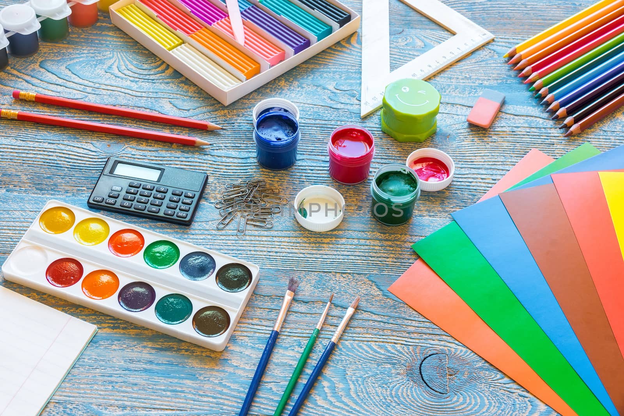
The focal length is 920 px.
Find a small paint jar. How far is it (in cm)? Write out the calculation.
Location: (394, 194)
Endpoints: (389, 224), (399, 164)
Span in pixels = sqrt((399 - 389)**2 + (224 - 164)**2) = 61 px
Physical span ~ 4.9 cm
Distance from the camera = focal length * physical span / span in pixels = 920 * 4.9 / 61 = 73.9 cm
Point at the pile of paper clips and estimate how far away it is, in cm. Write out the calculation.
Location: (249, 205)
Endpoints: (219, 211), (288, 198)
Span in pixels = sqrt((288 - 219)**2 + (211 - 198)**2) = 70 px
Physical span ~ 5.7 cm
Distance from the camera = focal length * physical span / span in pixels = 920 * 5.7 / 70 = 74.9 cm
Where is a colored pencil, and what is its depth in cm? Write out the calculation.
Location: (114, 110)
Endpoints: (13, 93), (221, 127)
Span in pixels = sqrt((221 - 13)**2 + (127 - 93)**2) = 211 px
Physical span ~ 18.4 cm
Distance from the camera = focal length * physical span / span in pixels = 920 * 18.4 / 211 = 80.2 cm
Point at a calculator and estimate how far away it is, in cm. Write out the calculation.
Location: (149, 191)
Endpoints: (95, 184), (200, 196)
Span in pixels = sqrt((200 - 95)**2 + (196 - 184)**2) = 106 px
Physical span ~ 8.6 cm
Distance from the camera = focal length * physical span / span in pixels = 920 * 8.6 / 106 = 74.6 cm
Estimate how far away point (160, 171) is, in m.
0.77
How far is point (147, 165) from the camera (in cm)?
77.4
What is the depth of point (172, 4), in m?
0.87
